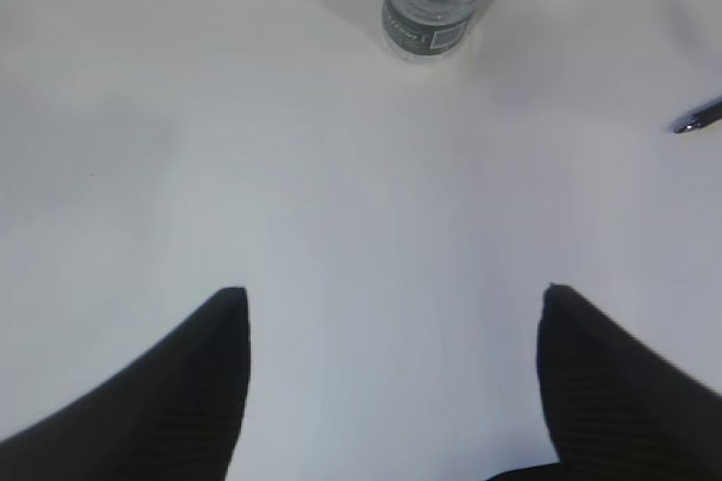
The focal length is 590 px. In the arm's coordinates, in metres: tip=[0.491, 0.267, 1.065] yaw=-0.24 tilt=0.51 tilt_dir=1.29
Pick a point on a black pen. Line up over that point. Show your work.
Black pen: pixel (715, 109)
Spot straight below the gripper: (376, 279)
Offset right in the picture ≈ 0.240 m
Offset up in the picture ≈ 0.123 m
Picture right, in the arm's axes = (cos(yaw), sin(yaw)) = (cos(-0.24), sin(-0.24)) = (0.971, -0.238)
Picture up, in the arm's axes = (-sin(yaw), cos(yaw)) = (0.238, 0.971)
Move = offset right * picture right + offset up * picture up = 0.240 * (0.971, -0.238) + 0.123 * (0.238, 0.971) = (0.262, 0.062) m
Target = tip + move = (0.491, 0.267) + (0.262, 0.062) = (0.753, 0.329) m
Length of the move = sqrt(0.262^2 + 0.062^2) = 0.269 m
Lined up to begin with (within 0.02 m)? 0.269 >= 0.02, so no
